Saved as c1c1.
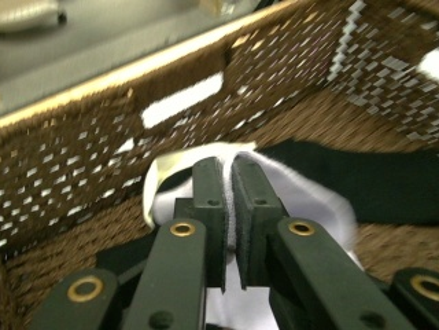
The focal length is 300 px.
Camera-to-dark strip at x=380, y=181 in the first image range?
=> 27.3 centimeters
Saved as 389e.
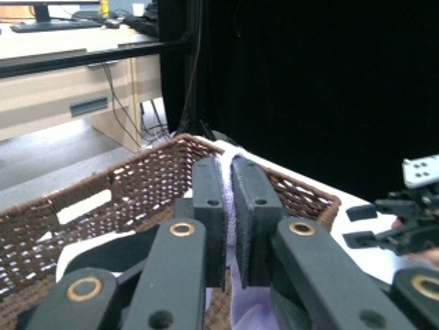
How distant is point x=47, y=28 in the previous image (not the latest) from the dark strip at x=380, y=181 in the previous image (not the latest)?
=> 184.5 centimeters
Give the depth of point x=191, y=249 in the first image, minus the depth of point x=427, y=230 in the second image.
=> -30.2 centimeters
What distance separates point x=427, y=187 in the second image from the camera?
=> 37.5 centimeters
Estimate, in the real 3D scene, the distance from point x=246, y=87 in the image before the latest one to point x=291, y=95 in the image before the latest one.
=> 7.7 centimeters
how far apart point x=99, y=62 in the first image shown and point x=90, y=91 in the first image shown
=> 136.0 centimeters
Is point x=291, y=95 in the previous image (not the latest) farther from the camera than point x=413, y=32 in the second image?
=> no
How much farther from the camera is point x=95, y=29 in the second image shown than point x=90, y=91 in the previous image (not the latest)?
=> 130.7 centimeters
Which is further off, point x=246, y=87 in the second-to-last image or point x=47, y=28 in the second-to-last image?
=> point x=47, y=28 in the second-to-last image
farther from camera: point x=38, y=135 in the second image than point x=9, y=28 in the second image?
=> yes
